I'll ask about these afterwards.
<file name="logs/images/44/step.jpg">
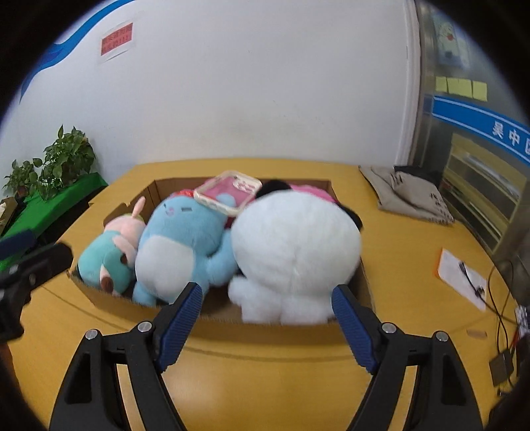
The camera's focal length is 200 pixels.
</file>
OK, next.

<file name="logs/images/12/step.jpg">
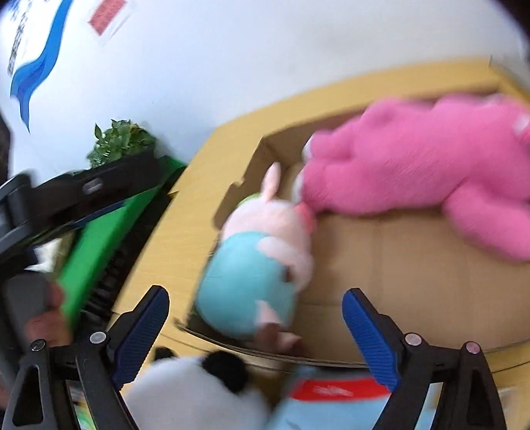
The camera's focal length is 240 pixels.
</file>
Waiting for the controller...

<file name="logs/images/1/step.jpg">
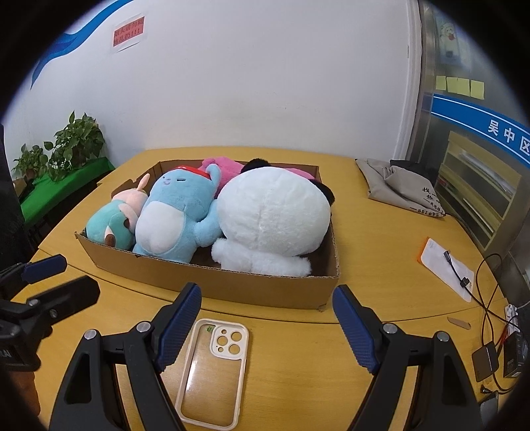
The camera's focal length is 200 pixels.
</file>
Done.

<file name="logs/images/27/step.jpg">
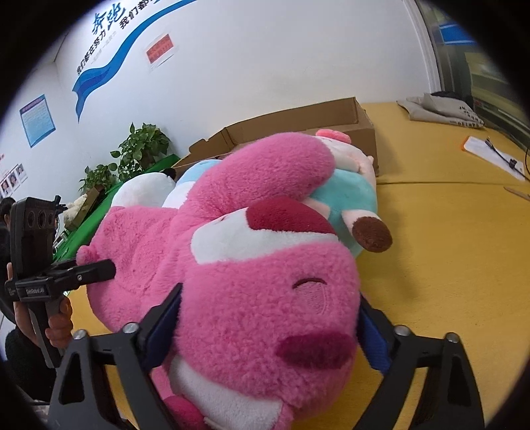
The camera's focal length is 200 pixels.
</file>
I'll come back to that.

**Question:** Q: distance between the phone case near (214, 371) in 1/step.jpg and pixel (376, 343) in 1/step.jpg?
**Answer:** 211 millimeters.

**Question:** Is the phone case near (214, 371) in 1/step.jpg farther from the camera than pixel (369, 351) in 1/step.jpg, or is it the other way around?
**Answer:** The phone case near (214, 371) in 1/step.jpg.

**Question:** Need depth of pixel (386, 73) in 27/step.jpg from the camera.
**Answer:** 651 millimeters.

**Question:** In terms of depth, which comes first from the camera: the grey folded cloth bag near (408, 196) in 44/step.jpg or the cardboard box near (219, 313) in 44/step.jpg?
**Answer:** The cardboard box.

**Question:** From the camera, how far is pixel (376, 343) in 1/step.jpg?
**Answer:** 64 millimeters.

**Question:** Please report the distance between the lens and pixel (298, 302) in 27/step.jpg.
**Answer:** 79 millimeters.

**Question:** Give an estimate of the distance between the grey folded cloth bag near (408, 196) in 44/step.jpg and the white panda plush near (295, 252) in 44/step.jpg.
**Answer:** 537 millimeters.

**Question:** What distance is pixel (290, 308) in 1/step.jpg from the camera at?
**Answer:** 271 millimeters.

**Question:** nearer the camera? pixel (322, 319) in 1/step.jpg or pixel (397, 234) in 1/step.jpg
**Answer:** Pixel (322, 319) in 1/step.jpg.

